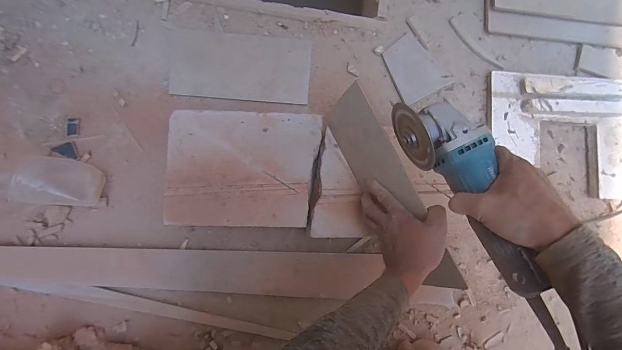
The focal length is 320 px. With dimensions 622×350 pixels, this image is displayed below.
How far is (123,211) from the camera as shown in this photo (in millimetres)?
590

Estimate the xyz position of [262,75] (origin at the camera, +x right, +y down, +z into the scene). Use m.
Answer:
(-0.098, -0.199, 0.630)

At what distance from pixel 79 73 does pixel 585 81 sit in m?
1.00

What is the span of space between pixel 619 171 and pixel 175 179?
86.6 centimetres

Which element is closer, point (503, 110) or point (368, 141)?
point (368, 141)

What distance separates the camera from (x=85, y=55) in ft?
2.04

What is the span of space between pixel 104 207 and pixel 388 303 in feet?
1.72

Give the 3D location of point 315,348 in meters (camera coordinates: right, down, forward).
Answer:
(0.005, 0.166, 0.303)

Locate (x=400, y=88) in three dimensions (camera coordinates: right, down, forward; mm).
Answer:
(184, -176, 647)

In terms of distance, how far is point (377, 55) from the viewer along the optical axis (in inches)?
25.87

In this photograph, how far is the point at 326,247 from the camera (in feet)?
2.01

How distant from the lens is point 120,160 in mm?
598

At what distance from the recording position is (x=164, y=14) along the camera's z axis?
25.05 inches

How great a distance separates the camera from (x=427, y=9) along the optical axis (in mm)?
676

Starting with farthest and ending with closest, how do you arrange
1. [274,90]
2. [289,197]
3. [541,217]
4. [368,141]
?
1. [274,90]
2. [289,197]
3. [368,141]
4. [541,217]

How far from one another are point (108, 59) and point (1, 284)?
446 millimetres

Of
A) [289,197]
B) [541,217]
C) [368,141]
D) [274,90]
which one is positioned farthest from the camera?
[274,90]

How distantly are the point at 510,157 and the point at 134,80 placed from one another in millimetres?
647

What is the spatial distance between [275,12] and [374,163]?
397mm

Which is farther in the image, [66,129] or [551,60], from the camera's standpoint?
[551,60]

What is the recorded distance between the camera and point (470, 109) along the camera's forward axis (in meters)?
0.67

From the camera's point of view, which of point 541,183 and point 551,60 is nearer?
point 541,183

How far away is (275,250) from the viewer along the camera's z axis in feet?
1.98
